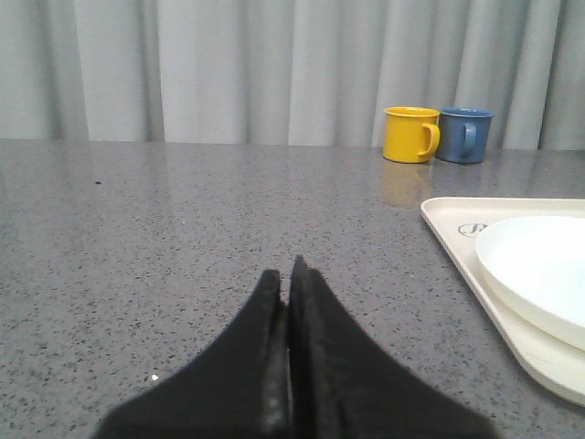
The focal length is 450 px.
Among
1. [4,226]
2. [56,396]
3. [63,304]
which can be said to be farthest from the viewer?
[4,226]

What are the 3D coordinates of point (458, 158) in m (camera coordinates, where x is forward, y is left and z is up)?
(0.640, -0.235, 0.058)

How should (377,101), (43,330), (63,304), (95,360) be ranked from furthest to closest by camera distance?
(377,101) > (63,304) > (43,330) > (95,360)

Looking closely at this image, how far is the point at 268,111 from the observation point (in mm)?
719

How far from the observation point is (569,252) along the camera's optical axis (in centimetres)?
36.1

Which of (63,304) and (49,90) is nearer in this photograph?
(63,304)

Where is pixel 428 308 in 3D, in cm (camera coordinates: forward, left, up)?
(29.1, -8.7, -7.1)

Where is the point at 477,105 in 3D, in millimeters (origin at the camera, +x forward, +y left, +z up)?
(706, -288, 146)

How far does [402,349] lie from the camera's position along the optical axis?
0.828 feet

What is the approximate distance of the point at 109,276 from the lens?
0.324 m

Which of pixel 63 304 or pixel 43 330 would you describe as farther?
pixel 63 304

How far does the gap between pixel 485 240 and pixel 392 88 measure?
41.1cm

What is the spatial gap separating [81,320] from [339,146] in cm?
52.7

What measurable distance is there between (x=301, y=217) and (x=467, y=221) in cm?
15.8

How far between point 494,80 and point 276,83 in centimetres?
33.7

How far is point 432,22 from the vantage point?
68.1 centimetres

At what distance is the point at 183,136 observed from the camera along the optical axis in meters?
0.720

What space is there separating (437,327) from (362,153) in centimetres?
44.9

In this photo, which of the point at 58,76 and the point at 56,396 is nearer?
the point at 56,396

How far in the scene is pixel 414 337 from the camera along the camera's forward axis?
0.263 m

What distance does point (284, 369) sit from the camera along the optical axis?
7.8 cm

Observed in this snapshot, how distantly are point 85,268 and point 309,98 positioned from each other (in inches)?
18.11

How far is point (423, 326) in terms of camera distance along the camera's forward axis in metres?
0.273
